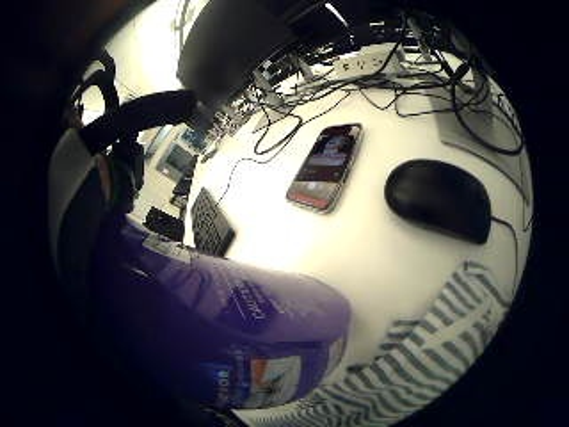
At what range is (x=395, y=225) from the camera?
132 millimetres

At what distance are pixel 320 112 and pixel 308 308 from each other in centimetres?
46.3

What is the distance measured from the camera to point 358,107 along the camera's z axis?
269mm

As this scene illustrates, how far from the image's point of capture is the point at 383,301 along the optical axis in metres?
0.103

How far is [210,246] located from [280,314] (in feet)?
1.212

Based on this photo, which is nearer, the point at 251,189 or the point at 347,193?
the point at 347,193

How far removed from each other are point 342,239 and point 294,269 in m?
0.089

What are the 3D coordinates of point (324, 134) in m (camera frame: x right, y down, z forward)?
(0.080, -0.161, 0.274)

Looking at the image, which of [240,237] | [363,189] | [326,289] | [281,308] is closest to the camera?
[281,308]

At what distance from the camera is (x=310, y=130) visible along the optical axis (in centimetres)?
35.4

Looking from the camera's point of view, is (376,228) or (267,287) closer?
(267,287)

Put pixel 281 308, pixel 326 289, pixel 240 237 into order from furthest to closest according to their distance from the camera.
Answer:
1. pixel 240 237
2. pixel 326 289
3. pixel 281 308

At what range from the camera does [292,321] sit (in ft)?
0.238

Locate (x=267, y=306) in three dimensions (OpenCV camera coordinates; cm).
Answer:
(-1.3, 6.4, 7.1)

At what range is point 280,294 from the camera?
88 millimetres

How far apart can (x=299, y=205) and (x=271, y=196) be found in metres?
0.112

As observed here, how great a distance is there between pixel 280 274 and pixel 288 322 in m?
0.049

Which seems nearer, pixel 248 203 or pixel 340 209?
pixel 340 209

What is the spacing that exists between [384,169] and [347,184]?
0.209 feet

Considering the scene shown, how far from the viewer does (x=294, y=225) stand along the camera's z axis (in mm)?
244

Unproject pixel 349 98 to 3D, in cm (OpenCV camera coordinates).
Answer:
(18.1, -32.0, 30.7)

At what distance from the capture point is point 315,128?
1.123 ft

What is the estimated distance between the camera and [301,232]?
22.6 centimetres
